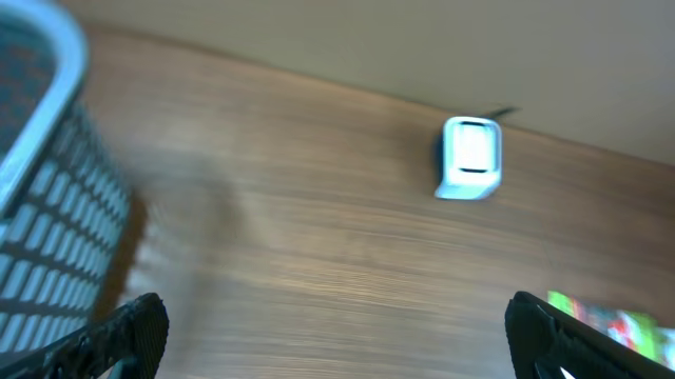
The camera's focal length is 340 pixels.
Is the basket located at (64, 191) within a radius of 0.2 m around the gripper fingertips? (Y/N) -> N
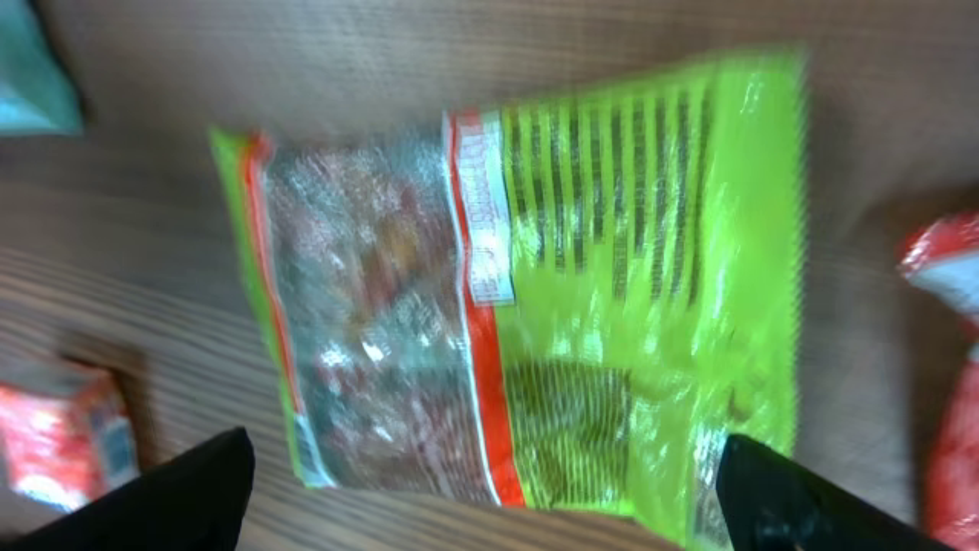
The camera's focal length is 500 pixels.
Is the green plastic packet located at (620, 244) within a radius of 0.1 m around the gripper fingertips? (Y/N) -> Y
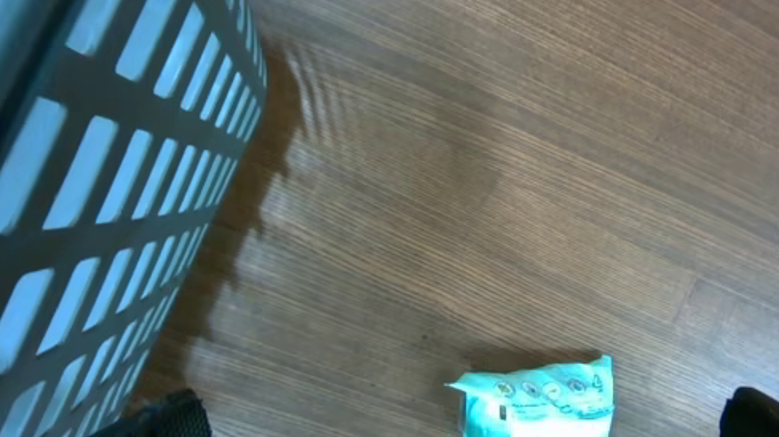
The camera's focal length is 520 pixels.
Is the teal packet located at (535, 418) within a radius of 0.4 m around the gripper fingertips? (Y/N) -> Y
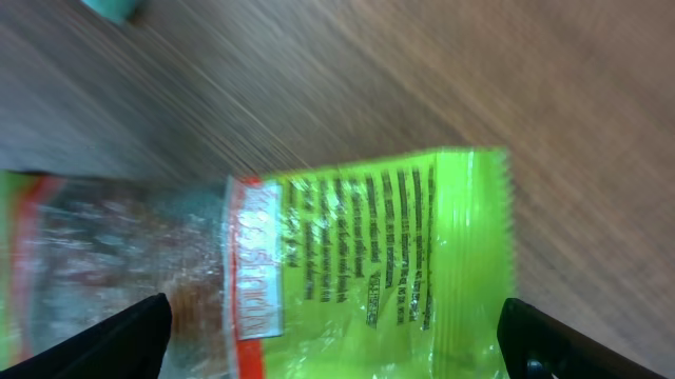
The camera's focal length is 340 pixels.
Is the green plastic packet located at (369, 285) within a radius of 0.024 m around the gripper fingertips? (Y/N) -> Y
